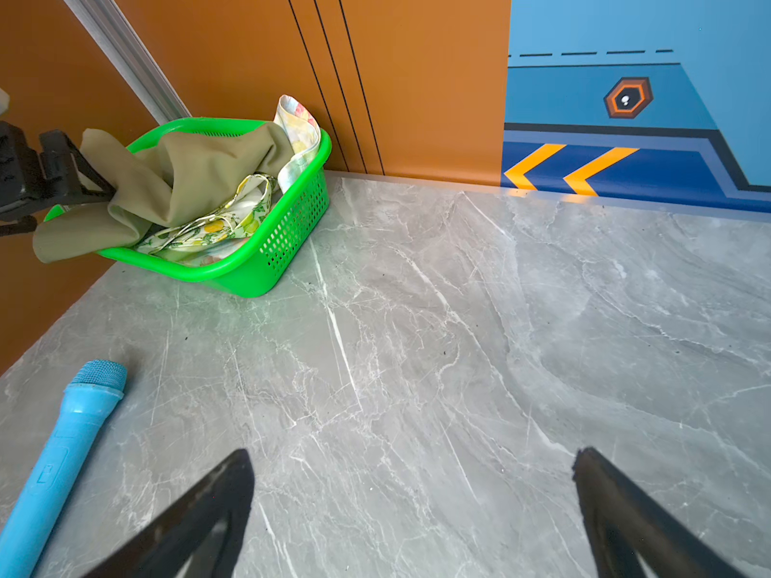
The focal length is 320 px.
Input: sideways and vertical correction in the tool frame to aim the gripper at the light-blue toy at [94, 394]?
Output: 340 millimetres left / 164 millimetres down
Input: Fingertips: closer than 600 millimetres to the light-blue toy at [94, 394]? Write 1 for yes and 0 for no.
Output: 1
